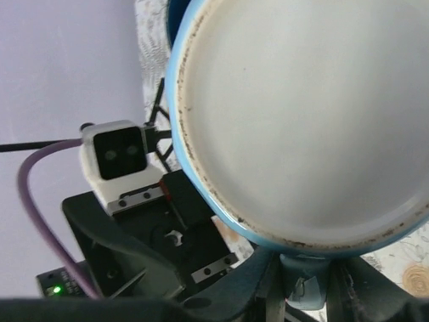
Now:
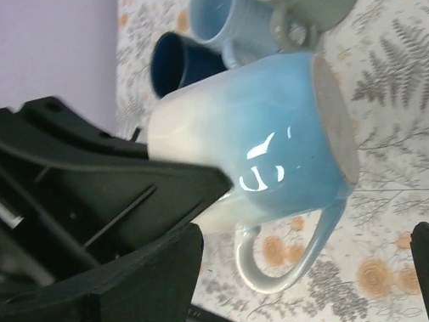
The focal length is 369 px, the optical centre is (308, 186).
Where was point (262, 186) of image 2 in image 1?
moved
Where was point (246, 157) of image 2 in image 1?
moved
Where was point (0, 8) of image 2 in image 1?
out of view
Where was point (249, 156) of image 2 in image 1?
moved
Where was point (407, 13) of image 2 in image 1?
out of view
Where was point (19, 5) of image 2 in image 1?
out of view
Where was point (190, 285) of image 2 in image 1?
on the gripper
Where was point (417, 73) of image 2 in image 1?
out of view
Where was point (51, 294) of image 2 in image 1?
on the gripper
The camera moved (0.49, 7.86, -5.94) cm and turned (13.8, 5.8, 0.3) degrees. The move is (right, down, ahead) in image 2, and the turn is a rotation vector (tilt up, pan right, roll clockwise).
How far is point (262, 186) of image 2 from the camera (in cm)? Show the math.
Same point in image 1: it moved, so can't triangulate
Depth by eye ≈ 17.1 cm
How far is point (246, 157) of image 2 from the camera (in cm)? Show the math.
Same point in image 1: it moved, so can't triangulate
Depth by eye ≈ 16.7 cm
